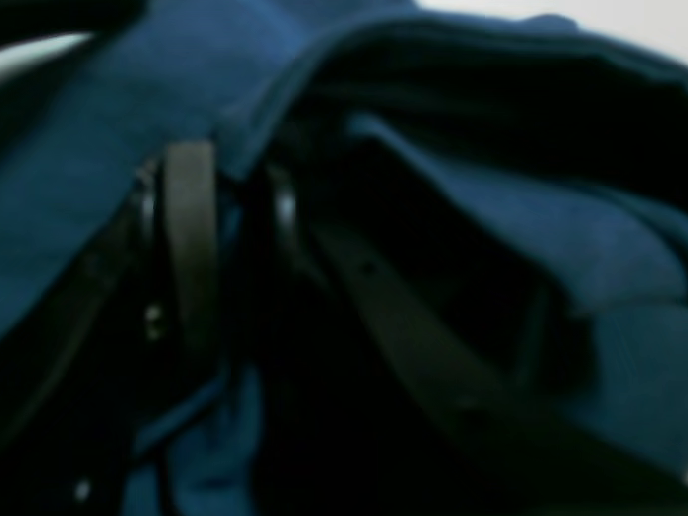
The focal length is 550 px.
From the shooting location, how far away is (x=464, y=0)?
0.20 metres

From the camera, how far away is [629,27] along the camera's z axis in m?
0.22

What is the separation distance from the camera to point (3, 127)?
0.436 ft

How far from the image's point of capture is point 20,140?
134 mm

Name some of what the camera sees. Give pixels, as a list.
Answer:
- T-shirt (490,167)
